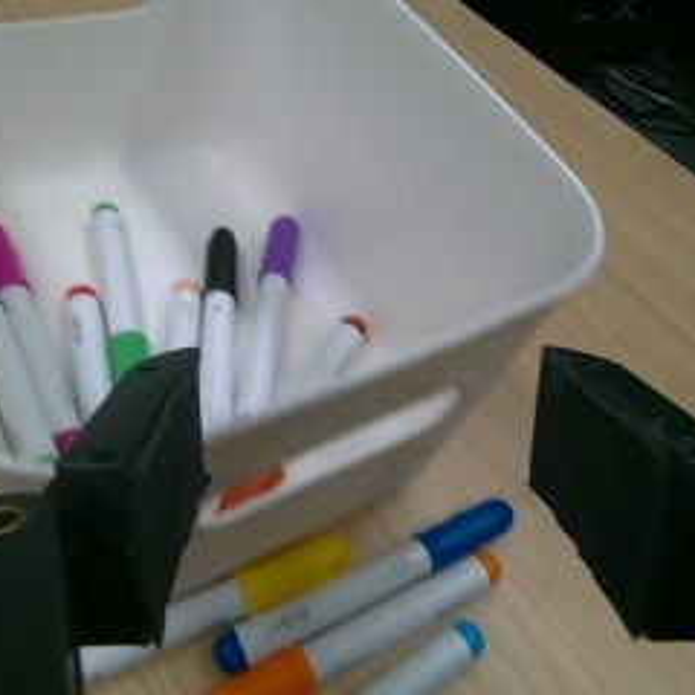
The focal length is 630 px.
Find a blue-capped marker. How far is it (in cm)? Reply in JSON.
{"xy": [279, 629], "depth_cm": 22.6}
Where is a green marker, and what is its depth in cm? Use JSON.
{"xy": [125, 325], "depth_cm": 28.2}
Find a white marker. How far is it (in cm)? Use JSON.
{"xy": [15, 398], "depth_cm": 25.0}
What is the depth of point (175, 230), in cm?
34.0
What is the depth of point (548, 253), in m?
0.19
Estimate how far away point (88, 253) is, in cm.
32.1
